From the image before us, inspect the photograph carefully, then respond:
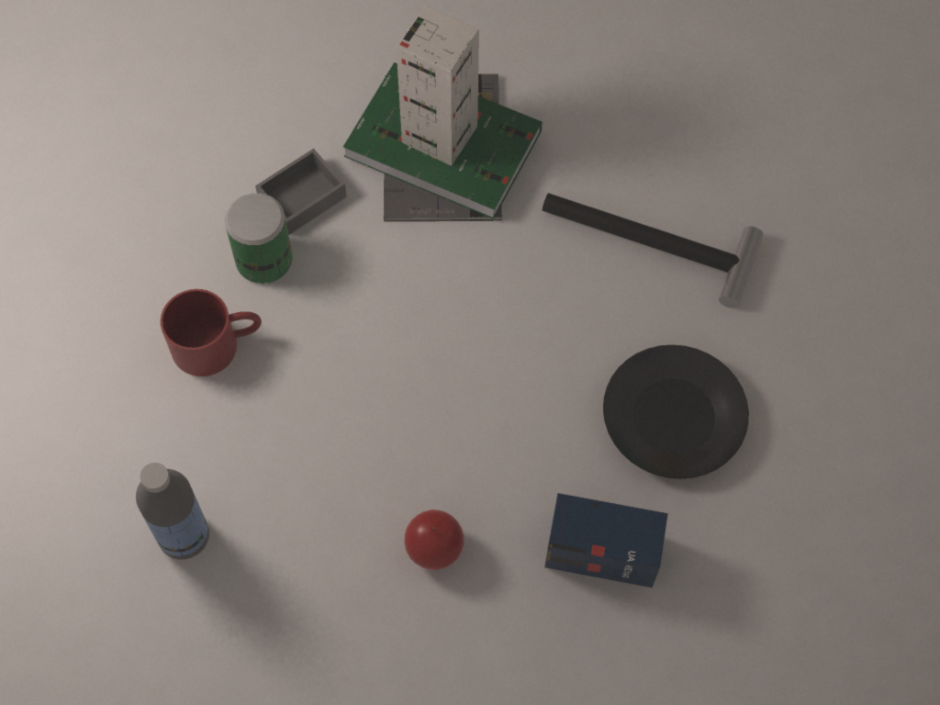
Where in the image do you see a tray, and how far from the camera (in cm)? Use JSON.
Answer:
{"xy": [304, 189], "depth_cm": 206.3}

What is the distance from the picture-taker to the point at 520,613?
182.2cm

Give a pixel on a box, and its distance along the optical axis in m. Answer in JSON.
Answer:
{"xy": [606, 540], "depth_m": 1.777}

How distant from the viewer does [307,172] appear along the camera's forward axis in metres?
2.074

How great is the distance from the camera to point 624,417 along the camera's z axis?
1.919m

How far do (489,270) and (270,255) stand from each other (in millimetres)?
284

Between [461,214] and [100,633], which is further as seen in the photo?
[461,214]

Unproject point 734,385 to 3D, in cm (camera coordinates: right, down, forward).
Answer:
(32.7, 4.0, 192.6)

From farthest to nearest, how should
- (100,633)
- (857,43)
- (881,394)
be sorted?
(857,43), (881,394), (100,633)

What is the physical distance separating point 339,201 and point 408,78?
220mm

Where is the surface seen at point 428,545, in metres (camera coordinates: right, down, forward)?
(-0.048, 0.222, 1.792)

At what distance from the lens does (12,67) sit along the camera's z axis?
2.147 meters

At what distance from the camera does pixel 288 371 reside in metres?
1.953

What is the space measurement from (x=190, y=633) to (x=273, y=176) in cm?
60.4

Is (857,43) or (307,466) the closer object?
(307,466)

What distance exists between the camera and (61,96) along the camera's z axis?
212.7 cm

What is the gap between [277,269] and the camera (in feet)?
6.500

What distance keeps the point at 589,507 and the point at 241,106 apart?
29.75 inches

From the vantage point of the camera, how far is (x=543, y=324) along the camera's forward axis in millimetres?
1983
